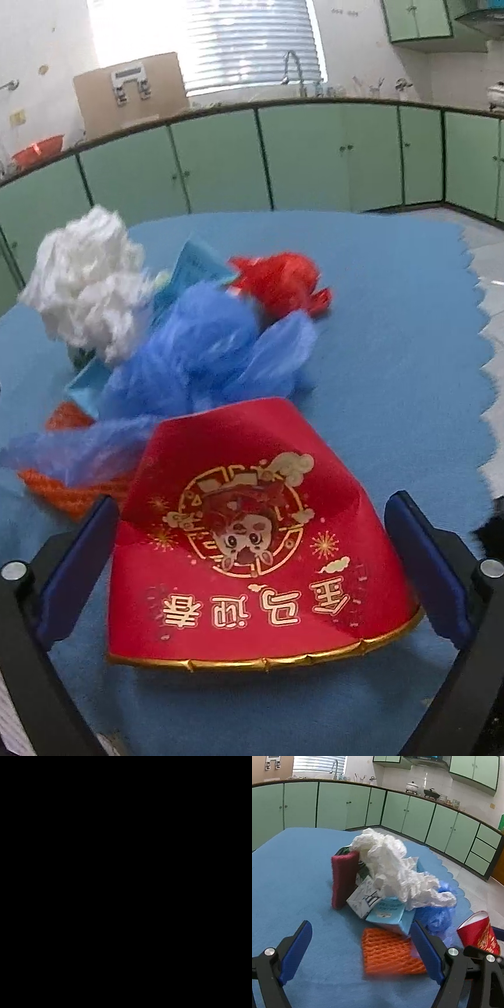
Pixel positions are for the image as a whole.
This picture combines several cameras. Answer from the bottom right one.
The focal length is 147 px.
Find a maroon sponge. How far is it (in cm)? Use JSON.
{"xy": [343, 879], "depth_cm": 19.7}
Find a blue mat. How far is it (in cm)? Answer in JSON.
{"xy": [265, 900], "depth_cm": 20.7}
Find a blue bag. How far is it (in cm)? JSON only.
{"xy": [438, 917], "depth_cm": 15.3}
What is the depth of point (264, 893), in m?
0.218
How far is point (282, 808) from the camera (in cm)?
120.5
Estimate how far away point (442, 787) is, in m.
1.874
